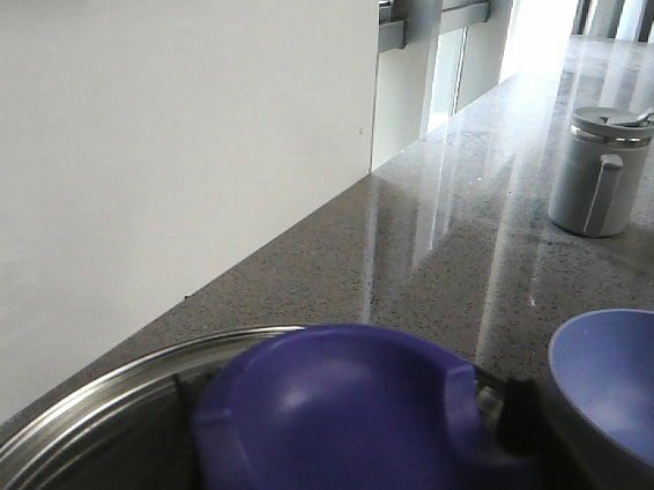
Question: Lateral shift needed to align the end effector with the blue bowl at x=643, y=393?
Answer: 186 mm to the right

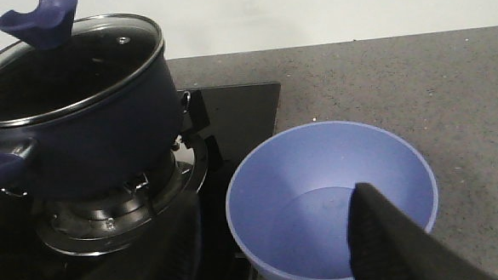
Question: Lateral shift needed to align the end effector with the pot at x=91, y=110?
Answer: 131 mm to the left

